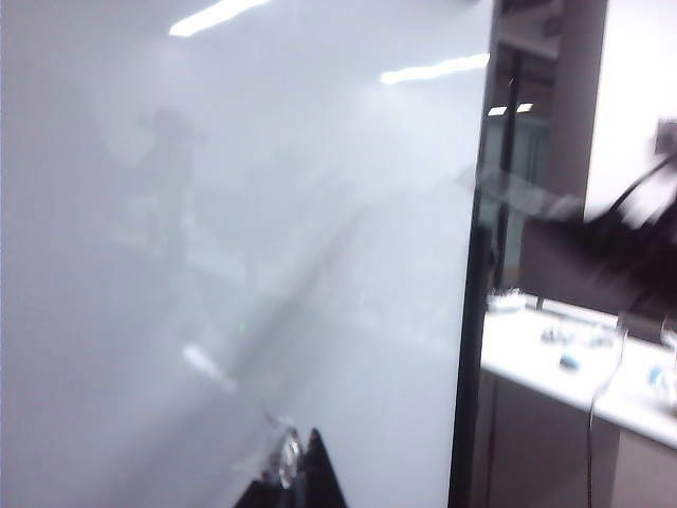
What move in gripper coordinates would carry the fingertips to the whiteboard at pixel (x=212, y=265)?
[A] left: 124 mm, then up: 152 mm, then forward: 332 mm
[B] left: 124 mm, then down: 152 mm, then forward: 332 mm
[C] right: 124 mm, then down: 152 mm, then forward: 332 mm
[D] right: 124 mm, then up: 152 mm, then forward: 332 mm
B
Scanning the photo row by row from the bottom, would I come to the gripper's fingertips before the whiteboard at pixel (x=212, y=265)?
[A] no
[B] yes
B
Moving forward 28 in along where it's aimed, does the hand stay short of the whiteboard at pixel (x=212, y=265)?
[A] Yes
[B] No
B
